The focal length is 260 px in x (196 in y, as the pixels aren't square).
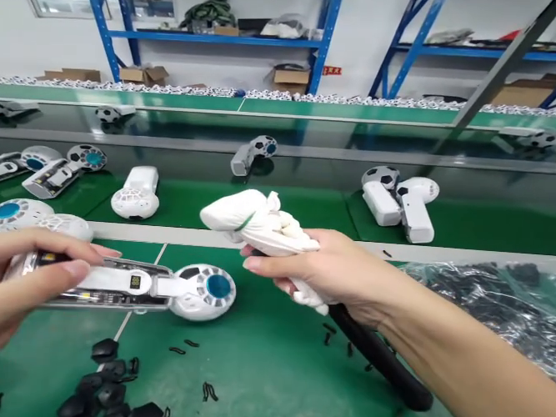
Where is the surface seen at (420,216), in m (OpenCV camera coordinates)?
(0.200, 0.016, 0.401)

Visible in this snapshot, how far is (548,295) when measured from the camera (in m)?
0.334

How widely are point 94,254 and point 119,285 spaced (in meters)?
0.039

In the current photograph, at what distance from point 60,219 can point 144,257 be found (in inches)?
4.61

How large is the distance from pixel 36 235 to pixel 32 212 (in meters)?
0.235

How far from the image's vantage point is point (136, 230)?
0.362 metres

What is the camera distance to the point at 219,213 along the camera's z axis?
180 mm

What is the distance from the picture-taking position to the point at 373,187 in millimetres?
466

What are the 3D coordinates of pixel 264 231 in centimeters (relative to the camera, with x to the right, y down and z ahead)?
(-1.1, 2.3, 18.9)

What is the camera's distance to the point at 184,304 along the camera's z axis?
0.203 m

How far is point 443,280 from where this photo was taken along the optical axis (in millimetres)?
329

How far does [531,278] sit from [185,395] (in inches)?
17.10

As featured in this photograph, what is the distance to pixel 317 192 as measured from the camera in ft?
1.678

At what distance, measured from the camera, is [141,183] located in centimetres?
39.5

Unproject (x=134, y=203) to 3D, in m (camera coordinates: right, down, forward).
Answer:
(-0.204, -0.009, 0.344)

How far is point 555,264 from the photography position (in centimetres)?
38.9
